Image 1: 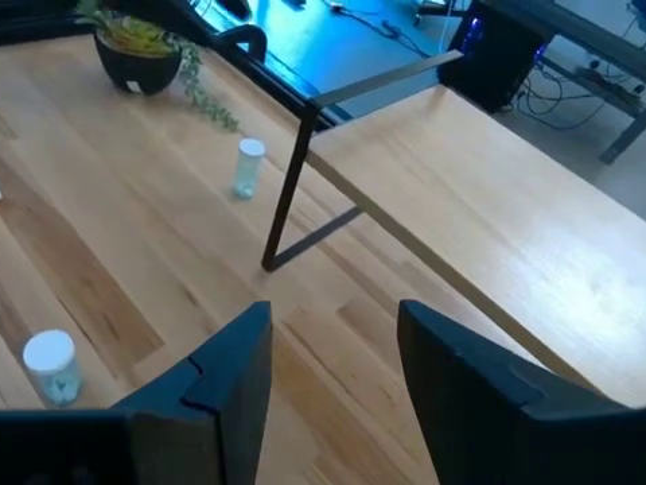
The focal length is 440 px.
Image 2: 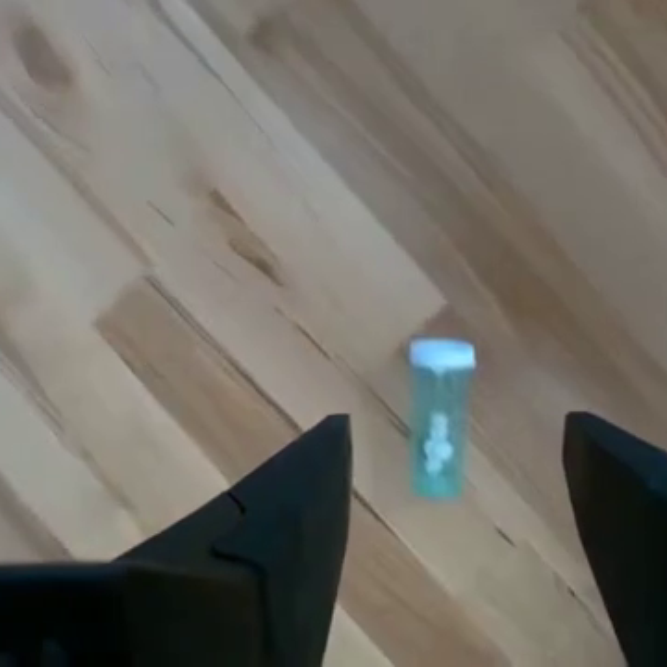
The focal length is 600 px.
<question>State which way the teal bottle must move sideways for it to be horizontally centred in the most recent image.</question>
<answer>Left.</answer>
